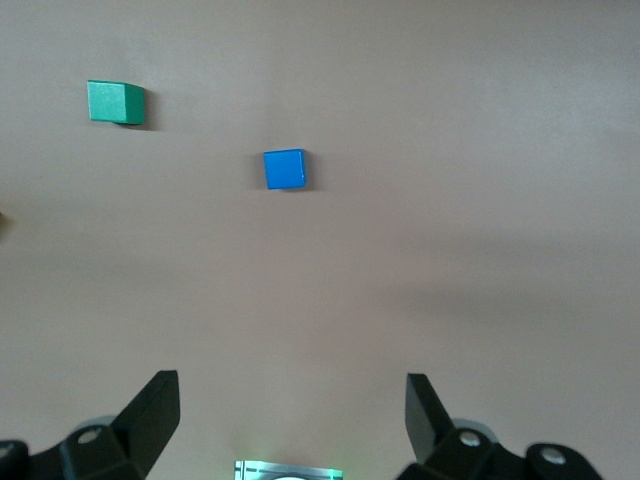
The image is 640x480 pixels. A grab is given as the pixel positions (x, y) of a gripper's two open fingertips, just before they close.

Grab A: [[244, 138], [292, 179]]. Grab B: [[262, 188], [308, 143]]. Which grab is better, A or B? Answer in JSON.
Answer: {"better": "B", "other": "finger_hits_object"}

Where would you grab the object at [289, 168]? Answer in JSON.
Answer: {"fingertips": [[261, 170], [313, 165]]}

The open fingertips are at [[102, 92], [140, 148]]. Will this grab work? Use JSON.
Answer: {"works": false, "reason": "finger_hits_object"}

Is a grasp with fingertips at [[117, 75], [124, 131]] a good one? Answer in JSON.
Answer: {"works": true}

